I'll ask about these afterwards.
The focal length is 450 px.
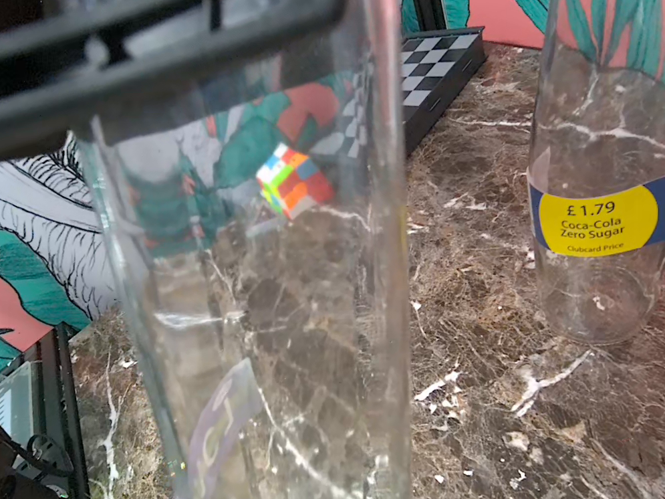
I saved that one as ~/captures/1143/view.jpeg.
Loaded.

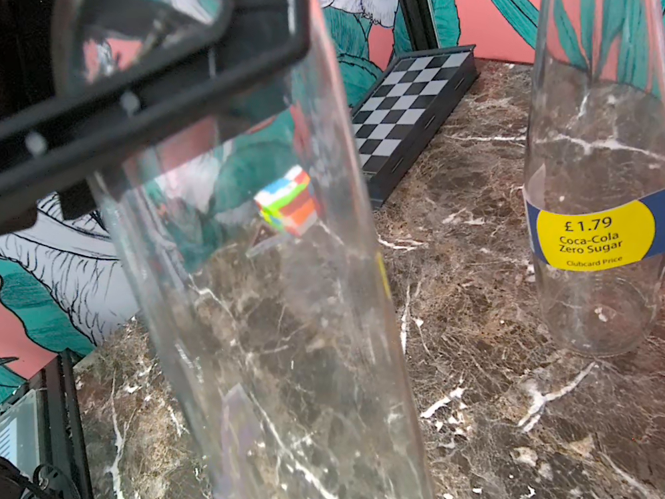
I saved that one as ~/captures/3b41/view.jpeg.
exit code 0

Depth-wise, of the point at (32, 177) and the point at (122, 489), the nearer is the point at (32, 177).
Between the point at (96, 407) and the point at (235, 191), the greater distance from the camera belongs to the point at (96, 407).
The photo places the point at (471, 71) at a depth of 639 millimeters.
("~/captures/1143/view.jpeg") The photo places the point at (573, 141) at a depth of 243 millimeters.
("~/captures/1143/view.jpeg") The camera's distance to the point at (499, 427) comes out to 316 millimeters.
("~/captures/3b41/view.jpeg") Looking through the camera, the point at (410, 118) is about 588 millimeters away.
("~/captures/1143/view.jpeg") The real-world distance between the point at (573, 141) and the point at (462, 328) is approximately 180 millimeters.
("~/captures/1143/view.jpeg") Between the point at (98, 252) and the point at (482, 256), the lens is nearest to the point at (482, 256).
